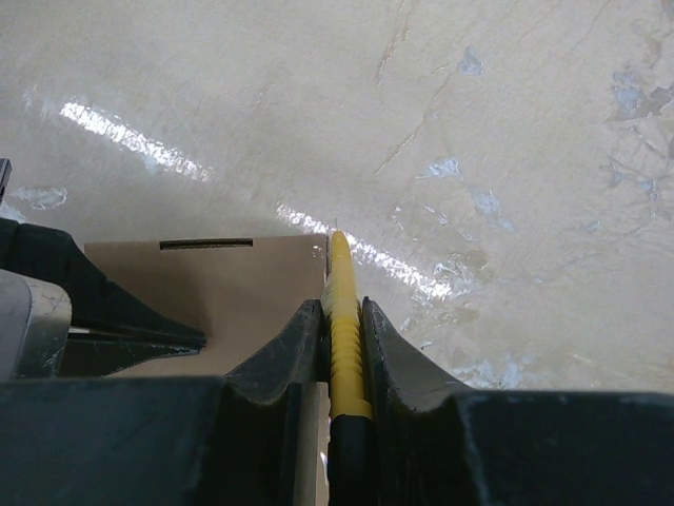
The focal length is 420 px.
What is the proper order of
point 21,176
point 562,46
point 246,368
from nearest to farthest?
point 246,368
point 21,176
point 562,46

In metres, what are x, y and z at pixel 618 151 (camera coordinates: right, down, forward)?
(0.185, -0.073, 0.277)

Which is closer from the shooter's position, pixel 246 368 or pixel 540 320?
pixel 246 368

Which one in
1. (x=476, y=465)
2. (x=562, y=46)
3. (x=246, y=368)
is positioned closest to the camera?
(x=476, y=465)

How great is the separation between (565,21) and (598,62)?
0.036 m

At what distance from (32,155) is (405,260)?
0.783ft

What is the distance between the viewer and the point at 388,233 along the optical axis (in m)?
0.266

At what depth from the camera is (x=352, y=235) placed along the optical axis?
0.264m

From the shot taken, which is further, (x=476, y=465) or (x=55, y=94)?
(x=55, y=94)

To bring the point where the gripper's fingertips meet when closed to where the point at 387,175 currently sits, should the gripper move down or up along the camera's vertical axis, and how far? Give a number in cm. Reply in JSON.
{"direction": "up", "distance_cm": 7.2}

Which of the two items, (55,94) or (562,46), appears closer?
(55,94)

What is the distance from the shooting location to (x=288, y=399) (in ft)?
0.215

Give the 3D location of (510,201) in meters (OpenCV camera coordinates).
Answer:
(0.108, -0.038, 0.272)

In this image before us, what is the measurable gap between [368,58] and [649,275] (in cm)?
23.9

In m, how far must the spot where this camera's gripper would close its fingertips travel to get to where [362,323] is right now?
0.027

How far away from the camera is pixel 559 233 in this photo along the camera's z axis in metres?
0.275

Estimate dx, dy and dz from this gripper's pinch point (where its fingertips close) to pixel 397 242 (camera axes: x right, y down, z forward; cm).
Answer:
(3.5, -2.9, 11.7)

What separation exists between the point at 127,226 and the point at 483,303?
0.231 metres

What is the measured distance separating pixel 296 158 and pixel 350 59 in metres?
0.072

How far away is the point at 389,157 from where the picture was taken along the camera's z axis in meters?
0.265

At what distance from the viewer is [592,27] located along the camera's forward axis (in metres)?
0.274

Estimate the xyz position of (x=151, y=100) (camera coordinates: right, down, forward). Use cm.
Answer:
(-12.0, -9.8, 25.3)

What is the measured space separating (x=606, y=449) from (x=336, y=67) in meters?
0.269

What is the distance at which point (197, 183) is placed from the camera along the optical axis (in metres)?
0.256

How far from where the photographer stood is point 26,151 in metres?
0.248

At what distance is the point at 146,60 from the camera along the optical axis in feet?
0.829

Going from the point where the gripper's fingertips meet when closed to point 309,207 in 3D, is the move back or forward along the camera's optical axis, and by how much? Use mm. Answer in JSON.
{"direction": "forward", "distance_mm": 112}
